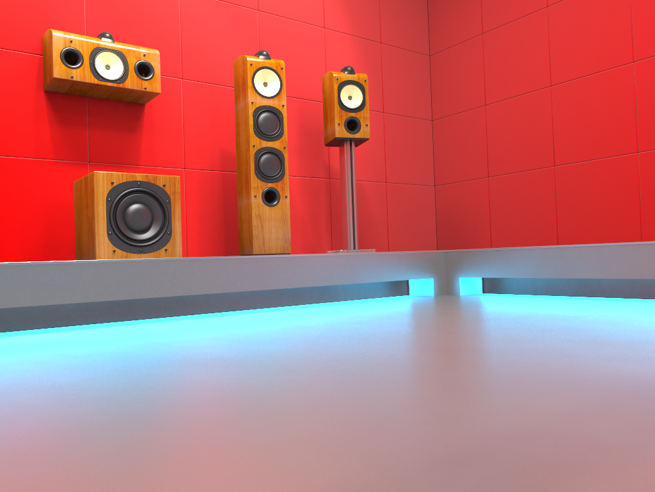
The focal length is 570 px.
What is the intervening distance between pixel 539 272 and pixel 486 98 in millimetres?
1664

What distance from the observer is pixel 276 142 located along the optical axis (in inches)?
113

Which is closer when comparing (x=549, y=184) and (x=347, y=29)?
(x=549, y=184)

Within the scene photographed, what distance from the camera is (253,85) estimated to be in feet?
9.26

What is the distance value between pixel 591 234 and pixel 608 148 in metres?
0.50

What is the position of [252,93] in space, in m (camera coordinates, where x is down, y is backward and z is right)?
(-0.76, -2.82, -0.37)

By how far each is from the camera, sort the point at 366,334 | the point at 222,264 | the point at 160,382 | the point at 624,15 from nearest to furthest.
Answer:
1. the point at 160,382
2. the point at 366,334
3. the point at 222,264
4. the point at 624,15

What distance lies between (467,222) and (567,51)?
4.18 feet

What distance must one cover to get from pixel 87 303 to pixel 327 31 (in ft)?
7.97

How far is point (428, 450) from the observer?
2.17 feet

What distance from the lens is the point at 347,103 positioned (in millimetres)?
3156

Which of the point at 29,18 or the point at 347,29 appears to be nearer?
the point at 29,18

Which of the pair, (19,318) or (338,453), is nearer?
(338,453)

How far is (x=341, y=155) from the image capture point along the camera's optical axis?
3263mm

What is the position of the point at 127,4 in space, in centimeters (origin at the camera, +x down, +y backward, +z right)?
(-127, -298, -105)

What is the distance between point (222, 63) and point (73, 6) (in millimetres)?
819

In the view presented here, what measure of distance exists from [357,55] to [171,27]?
1.33 m

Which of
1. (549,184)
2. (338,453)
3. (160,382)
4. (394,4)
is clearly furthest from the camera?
(394,4)

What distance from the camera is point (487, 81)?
392 centimetres

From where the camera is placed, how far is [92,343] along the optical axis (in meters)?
1.69

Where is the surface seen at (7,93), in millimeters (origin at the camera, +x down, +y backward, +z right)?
(-706, -2636, -1485)

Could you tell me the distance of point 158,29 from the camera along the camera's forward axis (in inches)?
121

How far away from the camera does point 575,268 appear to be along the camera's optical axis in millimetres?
2574
